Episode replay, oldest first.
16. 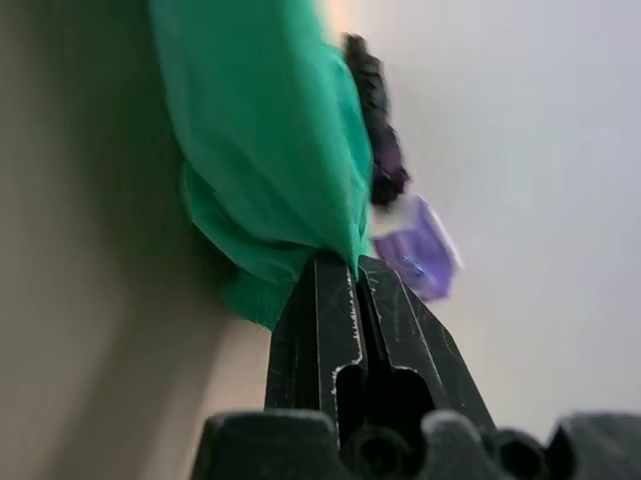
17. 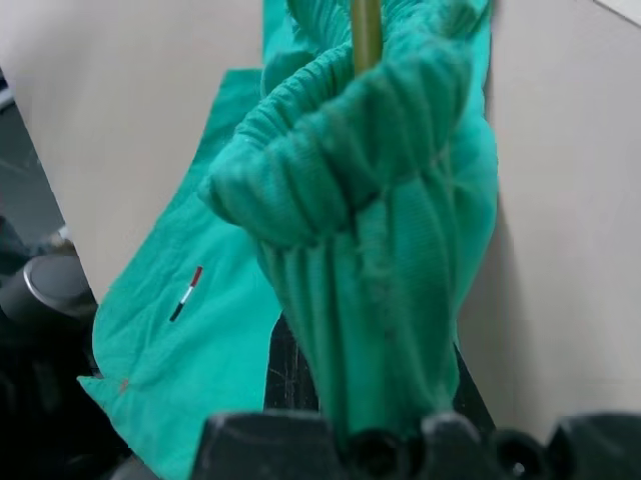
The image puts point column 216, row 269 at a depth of 221 millimetres.
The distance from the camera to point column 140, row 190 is 280 millimetres.
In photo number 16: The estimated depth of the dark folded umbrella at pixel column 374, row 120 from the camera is 541 millimetres.
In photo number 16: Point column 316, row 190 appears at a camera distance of 79 millimetres.
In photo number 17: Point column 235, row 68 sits 293 millimetres from the camera.
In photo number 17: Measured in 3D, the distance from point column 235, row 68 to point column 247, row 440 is 289 millimetres.
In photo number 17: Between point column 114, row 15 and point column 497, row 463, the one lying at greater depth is point column 114, row 15.
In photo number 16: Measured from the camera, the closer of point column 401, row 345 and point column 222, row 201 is point column 401, row 345.
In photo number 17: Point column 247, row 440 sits 54 millimetres from the camera.
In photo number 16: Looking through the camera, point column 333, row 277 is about 73 millimetres away.
